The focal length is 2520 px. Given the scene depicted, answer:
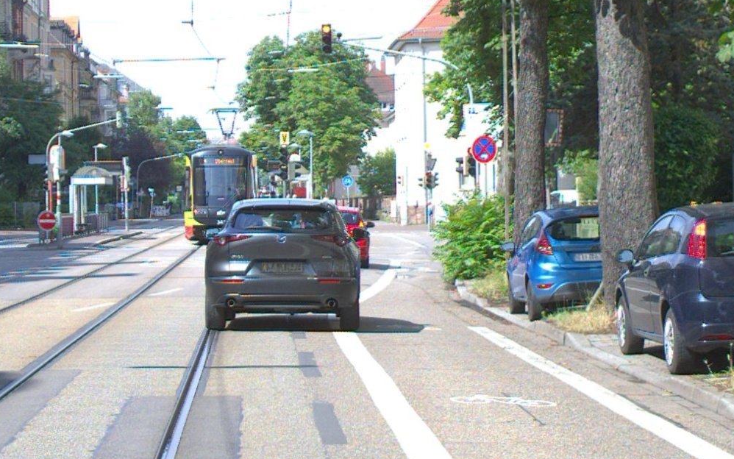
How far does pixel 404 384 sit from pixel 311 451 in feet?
18.5

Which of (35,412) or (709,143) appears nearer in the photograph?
(35,412)

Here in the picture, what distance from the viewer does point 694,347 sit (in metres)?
22.4

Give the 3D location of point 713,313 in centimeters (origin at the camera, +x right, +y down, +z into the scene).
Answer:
(300, 73, 2201)

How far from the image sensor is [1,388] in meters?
20.2

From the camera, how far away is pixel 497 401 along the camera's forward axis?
19.4 m

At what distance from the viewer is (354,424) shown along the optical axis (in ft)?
55.9

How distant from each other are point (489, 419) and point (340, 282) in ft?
34.1

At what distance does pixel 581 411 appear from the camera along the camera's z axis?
18877mm

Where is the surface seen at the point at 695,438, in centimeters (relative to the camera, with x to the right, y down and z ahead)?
(216, 136, 1667)

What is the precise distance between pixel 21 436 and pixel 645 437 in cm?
408

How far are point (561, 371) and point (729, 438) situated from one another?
21.1ft

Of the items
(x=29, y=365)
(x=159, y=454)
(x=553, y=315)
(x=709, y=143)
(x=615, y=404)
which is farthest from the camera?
(x=709, y=143)

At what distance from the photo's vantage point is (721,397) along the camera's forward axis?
64.2 ft

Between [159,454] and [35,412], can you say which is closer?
[159,454]

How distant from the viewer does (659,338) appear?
80.7ft

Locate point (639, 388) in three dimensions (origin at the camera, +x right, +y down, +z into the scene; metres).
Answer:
(2.29, 1.32, 21.30)

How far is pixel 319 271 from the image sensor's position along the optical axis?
28.5m

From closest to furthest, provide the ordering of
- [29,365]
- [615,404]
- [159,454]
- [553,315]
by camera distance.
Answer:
[159,454] < [615,404] < [29,365] < [553,315]

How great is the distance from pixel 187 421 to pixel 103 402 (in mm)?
1701

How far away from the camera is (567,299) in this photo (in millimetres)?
32580

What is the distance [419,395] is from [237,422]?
9.40 ft

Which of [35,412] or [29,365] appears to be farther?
[29,365]
